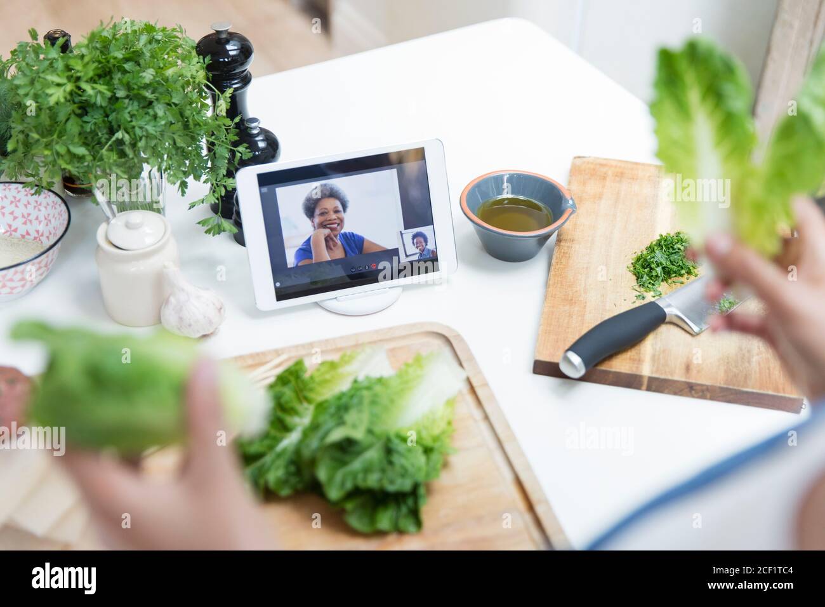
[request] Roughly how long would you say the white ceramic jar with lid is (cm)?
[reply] That's around 12cm.
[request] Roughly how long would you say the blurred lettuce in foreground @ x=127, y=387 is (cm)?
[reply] That's around 20cm.
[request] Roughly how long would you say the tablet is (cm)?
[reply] That's around 22cm.
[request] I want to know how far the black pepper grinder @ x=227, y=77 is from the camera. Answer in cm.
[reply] Looks like 126cm.
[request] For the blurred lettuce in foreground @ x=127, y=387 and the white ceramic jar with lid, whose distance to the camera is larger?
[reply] The farther one is the white ceramic jar with lid.
